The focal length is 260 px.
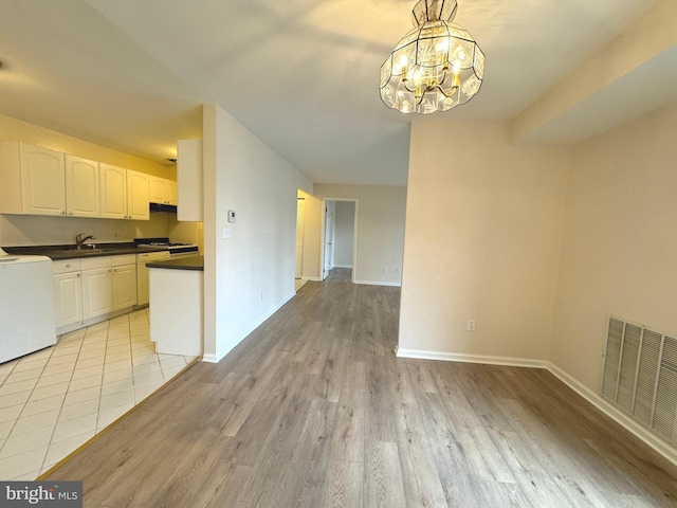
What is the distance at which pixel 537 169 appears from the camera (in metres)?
2.51

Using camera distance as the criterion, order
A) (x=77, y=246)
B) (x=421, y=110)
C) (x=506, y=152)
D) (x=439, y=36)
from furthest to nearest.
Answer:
1. (x=77, y=246)
2. (x=506, y=152)
3. (x=421, y=110)
4. (x=439, y=36)

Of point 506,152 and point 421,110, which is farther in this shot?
point 506,152

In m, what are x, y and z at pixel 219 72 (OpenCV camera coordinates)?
(-0.87, -1.32, 1.87)

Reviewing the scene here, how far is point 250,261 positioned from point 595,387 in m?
3.52

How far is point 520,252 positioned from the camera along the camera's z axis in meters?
2.58

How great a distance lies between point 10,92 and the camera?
89.7 inches

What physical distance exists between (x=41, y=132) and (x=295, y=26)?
3709 millimetres

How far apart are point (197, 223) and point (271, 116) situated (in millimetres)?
3123

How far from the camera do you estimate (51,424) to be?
163 cm

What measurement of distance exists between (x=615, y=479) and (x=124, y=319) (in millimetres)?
5007

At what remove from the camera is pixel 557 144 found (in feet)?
7.99

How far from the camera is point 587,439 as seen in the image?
1.68m

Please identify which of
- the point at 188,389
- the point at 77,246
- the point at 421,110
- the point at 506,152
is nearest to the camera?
the point at 421,110

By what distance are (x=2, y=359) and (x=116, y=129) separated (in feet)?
8.42

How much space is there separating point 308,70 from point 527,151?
220 centimetres

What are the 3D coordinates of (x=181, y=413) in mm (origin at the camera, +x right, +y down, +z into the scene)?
(-1093, 1108, 1781)

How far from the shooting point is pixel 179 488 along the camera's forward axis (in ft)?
4.15

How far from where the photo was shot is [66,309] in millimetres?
2932

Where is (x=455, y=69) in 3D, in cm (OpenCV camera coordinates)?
(56, -89, 123)

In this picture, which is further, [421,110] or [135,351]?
[135,351]

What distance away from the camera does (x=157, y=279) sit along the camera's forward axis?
2611mm

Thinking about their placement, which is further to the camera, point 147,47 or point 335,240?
point 335,240
